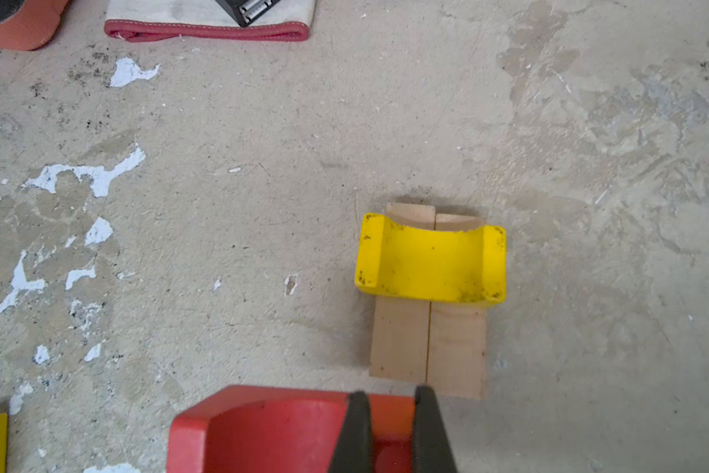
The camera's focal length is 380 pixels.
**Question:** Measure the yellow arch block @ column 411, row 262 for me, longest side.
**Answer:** Judging from the image, the yellow arch block @ column 411, row 262 is about 5.7 cm long.

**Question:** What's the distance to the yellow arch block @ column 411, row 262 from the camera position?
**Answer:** The camera depth at the yellow arch block @ column 411, row 262 is 16.0 cm.

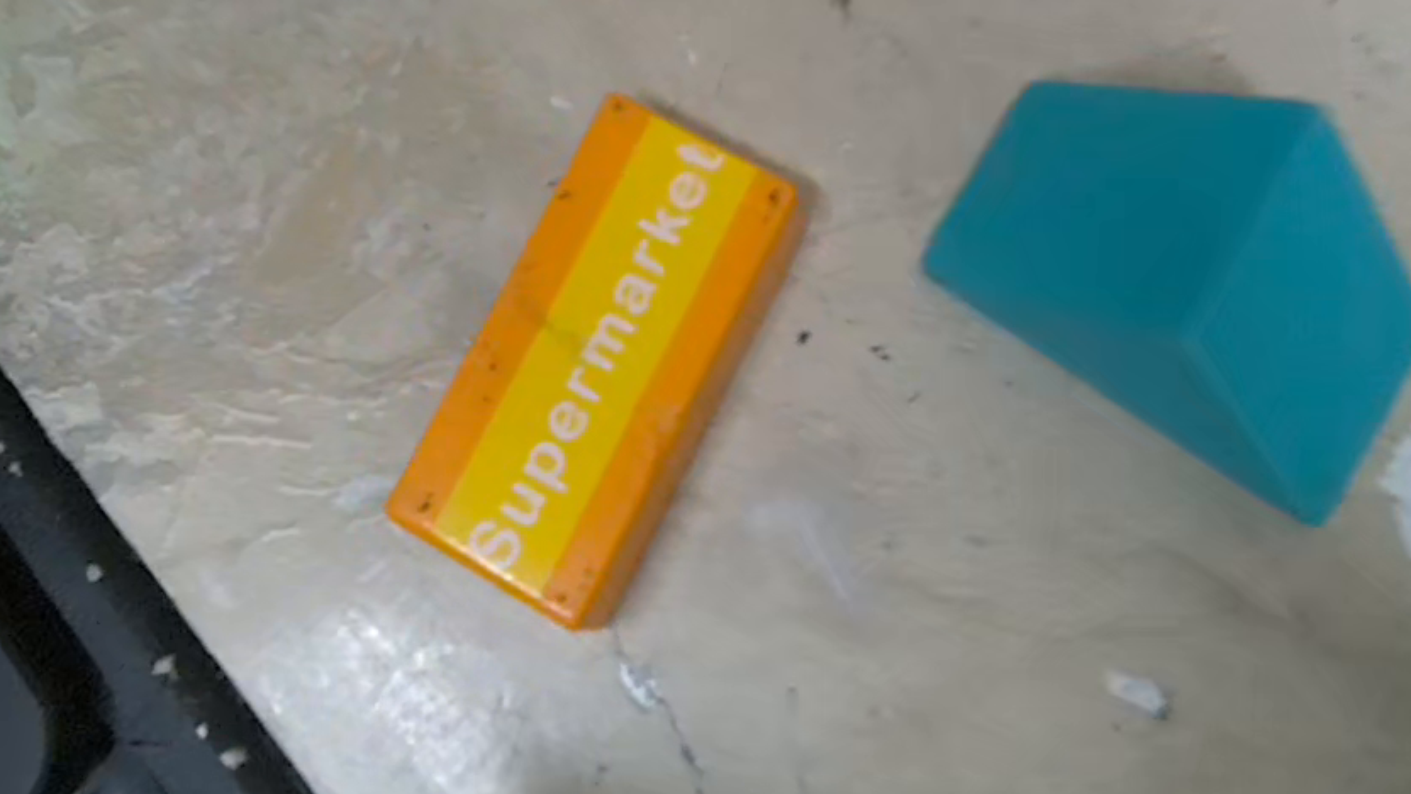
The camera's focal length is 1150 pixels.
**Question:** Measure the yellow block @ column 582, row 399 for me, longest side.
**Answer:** Judging from the image, the yellow block @ column 582, row 399 is about 5.7 cm long.

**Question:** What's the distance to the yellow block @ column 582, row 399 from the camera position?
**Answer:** The camera depth at the yellow block @ column 582, row 399 is 14.0 cm.

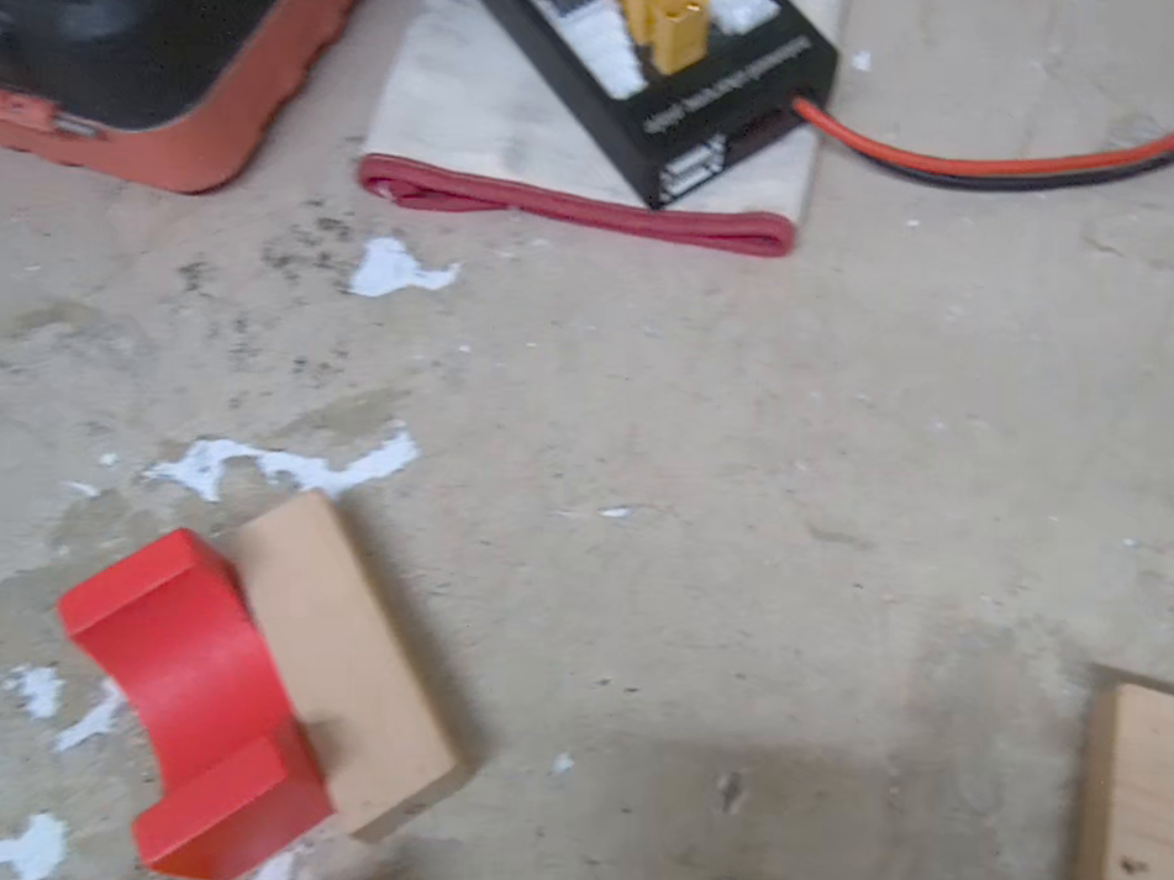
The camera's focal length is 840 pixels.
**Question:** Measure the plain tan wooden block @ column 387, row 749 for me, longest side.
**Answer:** Judging from the image, the plain tan wooden block @ column 387, row 749 is about 7.7 cm long.

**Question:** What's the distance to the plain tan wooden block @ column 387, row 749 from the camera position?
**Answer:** The camera depth at the plain tan wooden block @ column 387, row 749 is 17.7 cm.

